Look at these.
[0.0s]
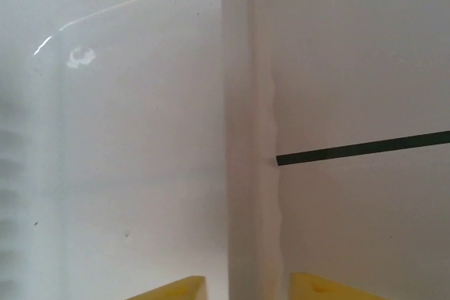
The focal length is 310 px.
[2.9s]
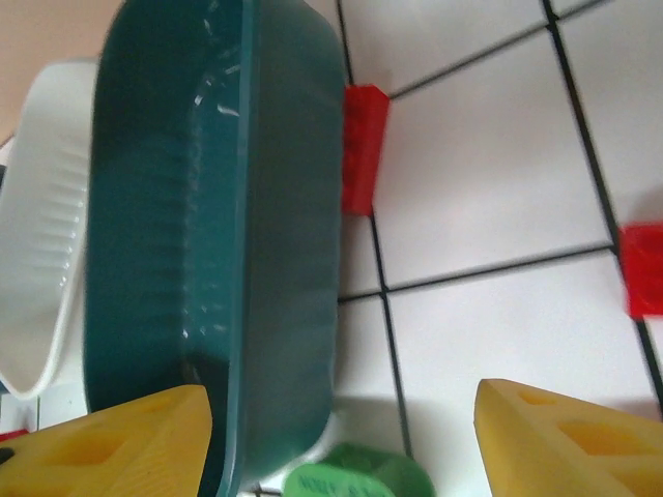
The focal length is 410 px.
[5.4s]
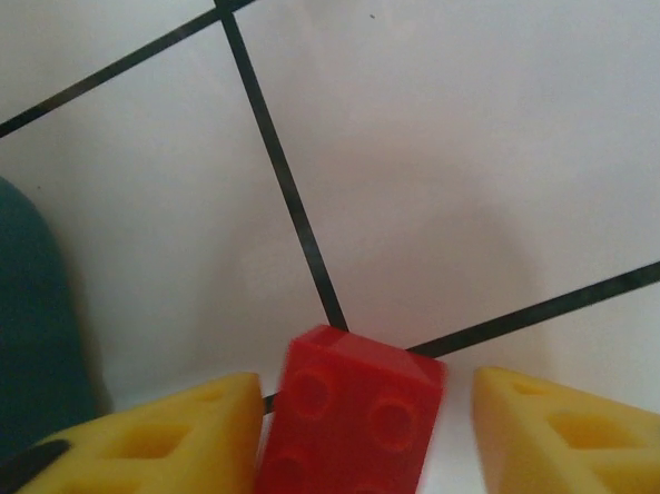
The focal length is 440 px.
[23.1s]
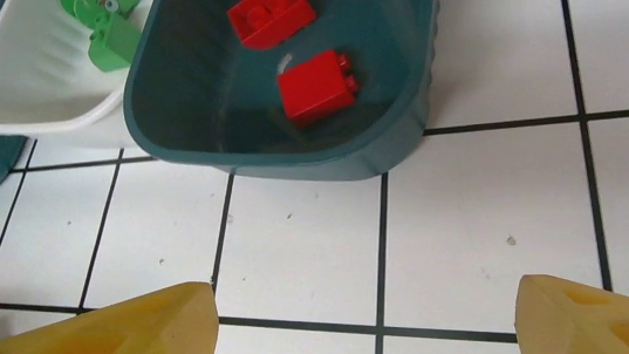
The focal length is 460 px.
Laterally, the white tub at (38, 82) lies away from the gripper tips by 249 mm to the left.
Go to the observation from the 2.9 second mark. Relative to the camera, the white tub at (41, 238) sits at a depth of 415 mm.
